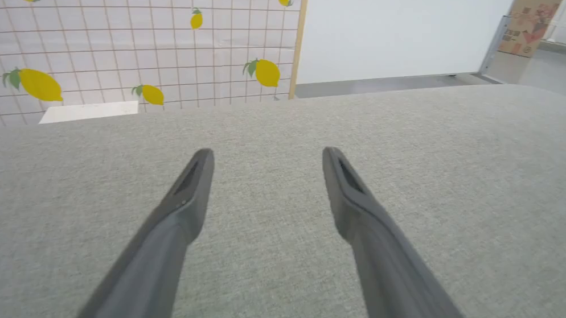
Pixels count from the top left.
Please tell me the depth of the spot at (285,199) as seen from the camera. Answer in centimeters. ~18.5 centimeters.
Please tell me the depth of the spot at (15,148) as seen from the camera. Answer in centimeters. ~19.8 centimeters.
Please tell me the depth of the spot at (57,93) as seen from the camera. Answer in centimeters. ~61.7 centimeters.
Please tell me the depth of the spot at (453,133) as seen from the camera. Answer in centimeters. ~29.3 centimeters.
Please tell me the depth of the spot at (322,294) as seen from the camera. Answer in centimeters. ~13.9 centimeters.
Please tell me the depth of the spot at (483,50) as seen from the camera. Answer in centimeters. ~139.4 centimeters.
